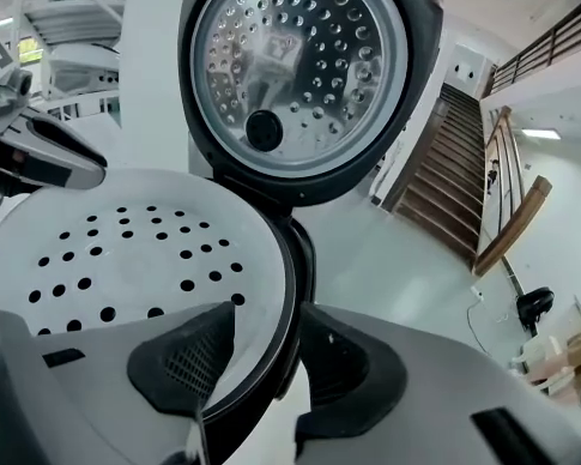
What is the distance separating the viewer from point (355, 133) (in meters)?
0.141

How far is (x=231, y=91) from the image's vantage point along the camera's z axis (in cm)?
16.1

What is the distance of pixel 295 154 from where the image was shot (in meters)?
0.180

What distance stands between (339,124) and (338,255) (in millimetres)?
1298

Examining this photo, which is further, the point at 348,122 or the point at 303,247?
the point at 303,247

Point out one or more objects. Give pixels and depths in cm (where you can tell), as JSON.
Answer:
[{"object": "rice cooker", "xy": [297, 270]}, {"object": "grey floor", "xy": [401, 265], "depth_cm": 144.6}, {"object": "steamer tray", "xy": [113, 258]}, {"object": "lid", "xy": [409, 67]}, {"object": "staircase", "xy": [448, 181]}]

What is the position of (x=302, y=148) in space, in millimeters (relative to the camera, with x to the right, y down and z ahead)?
(14, -86, 173)

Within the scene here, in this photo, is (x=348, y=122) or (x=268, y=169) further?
(x=268, y=169)

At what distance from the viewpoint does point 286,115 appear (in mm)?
159

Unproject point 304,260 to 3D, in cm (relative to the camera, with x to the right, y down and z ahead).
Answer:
(1.5, 2.8, 18.3)

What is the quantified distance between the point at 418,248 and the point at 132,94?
91.47 inches

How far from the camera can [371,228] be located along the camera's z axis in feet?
5.620

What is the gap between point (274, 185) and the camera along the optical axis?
201mm

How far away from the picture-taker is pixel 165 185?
0.172 m

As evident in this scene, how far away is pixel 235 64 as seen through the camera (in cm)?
13.9

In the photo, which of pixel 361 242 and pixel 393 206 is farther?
pixel 393 206

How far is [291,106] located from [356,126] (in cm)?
6.5

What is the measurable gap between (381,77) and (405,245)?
1.887 m
